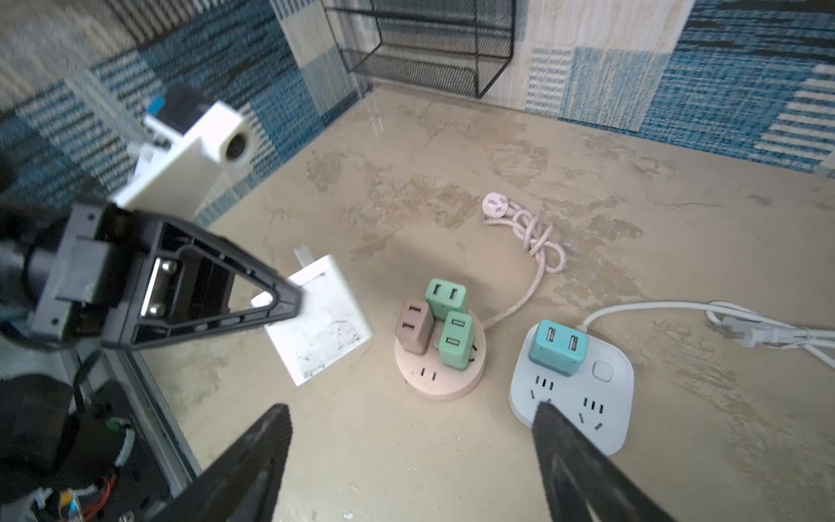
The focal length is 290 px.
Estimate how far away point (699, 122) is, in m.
0.44
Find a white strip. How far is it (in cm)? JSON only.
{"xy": [606, 407], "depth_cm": 25.9}
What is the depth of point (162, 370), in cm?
40.6
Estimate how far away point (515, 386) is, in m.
0.28
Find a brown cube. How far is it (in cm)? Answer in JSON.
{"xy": [413, 325], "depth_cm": 28.8}
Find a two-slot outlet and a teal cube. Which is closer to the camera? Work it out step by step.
Two-slot outlet: pixel (427, 374), depth ≈ 30.5 cm
Teal cube: pixel (558, 346), depth ≈ 25.1 cm
Compare the depths: 25.1 < 30.5
Closer to the camera: teal cube
